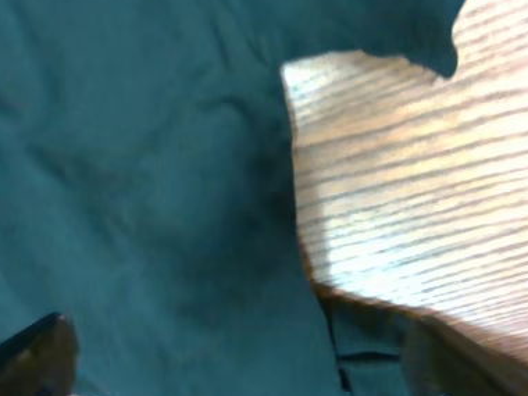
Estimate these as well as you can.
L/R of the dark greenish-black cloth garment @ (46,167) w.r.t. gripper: Left.
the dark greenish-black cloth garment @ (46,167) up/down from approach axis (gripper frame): 0.021 m down.
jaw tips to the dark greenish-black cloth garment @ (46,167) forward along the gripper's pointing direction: 0.136 m.
